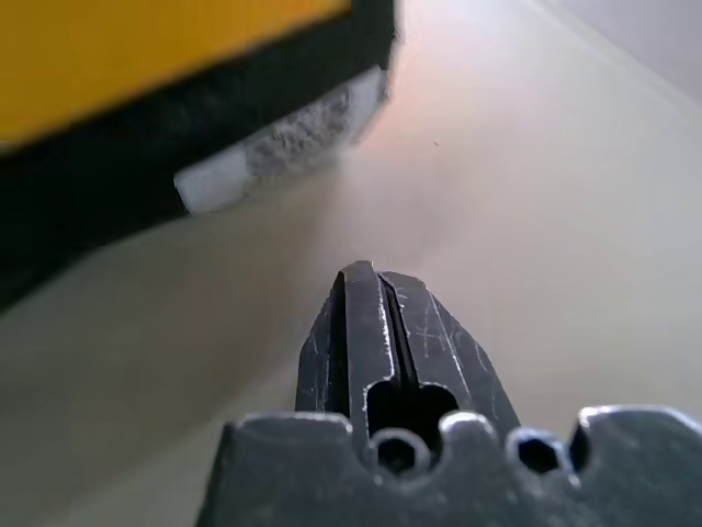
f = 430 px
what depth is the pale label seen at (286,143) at 4.0 in.
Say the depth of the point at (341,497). 1.7 in.
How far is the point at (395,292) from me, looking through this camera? 3.1 in.
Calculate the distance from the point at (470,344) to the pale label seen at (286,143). 2.5 in.
